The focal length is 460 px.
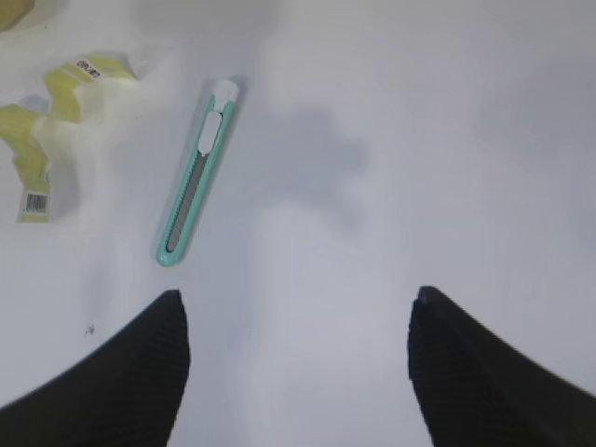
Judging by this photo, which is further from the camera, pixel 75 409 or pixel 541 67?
pixel 541 67

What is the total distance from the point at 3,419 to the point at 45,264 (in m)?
0.267

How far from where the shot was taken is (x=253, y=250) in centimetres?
30.1

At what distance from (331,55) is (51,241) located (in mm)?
221

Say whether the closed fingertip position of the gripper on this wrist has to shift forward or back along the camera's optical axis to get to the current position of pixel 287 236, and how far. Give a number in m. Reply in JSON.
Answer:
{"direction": "forward", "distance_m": 0.179}

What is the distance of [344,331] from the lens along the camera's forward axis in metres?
0.299

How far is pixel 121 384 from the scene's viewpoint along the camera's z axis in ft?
0.259

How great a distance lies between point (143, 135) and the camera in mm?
303

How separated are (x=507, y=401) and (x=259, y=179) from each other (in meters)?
0.243

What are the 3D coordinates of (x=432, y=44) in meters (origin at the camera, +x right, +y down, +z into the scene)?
(0.086, -0.106, 0.300)

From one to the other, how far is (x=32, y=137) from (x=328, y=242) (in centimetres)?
20.4

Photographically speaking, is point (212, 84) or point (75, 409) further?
point (212, 84)

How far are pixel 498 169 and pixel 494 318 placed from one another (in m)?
0.097

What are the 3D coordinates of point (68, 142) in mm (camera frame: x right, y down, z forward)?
(-153, -43, 303)

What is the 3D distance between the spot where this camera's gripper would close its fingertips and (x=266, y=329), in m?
0.188

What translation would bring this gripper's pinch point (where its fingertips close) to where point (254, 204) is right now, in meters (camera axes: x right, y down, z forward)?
(-0.029, -0.027, 0.180)

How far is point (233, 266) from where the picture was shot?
11.84 inches

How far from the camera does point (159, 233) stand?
302 mm

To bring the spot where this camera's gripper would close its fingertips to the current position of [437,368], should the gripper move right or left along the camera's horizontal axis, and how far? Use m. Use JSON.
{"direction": "right", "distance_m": 0.031}

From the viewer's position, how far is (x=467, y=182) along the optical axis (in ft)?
0.981

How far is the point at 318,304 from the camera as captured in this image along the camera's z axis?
11.79 inches

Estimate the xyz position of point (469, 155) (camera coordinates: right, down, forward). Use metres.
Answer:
(0.111, -0.033, 0.299)

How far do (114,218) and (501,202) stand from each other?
9.97 inches

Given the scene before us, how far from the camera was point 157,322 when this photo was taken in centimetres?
9.8

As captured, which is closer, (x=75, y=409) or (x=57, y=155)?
(x=75, y=409)
